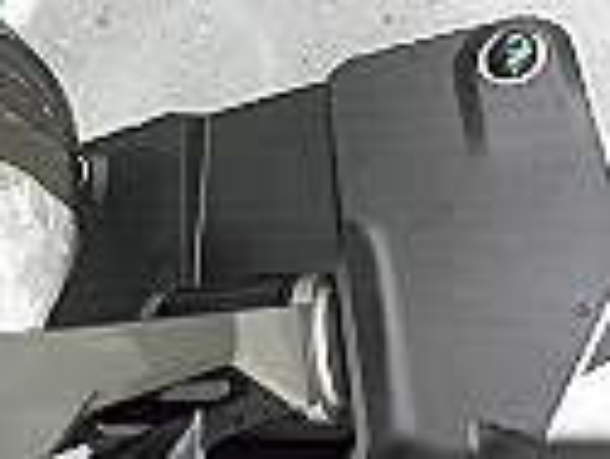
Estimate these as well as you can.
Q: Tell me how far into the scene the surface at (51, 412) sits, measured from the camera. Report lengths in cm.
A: 15.6 cm.
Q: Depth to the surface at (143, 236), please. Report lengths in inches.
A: 21.1 in.
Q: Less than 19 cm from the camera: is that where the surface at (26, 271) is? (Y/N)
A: N.
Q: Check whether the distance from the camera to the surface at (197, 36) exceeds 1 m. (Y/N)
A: N.
